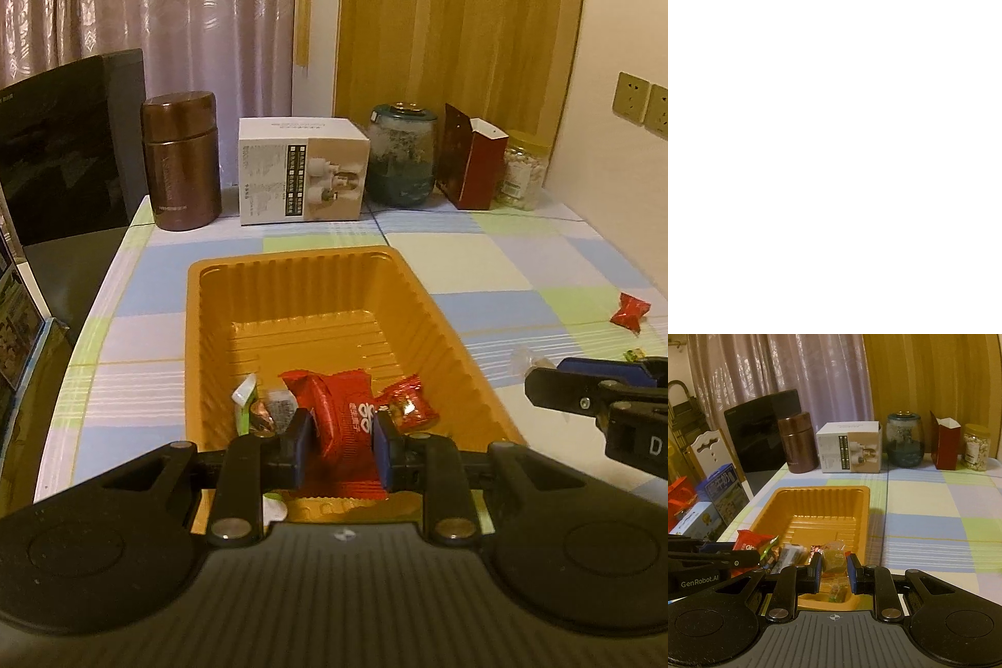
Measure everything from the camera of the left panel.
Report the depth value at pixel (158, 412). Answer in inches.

about 11.9 inches

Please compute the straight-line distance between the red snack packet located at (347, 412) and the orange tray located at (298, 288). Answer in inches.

about 9.8 inches

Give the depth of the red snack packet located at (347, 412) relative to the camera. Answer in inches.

about 5.9 inches

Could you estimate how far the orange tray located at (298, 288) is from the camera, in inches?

about 15.1 inches

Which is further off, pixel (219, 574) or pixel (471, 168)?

pixel (471, 168)

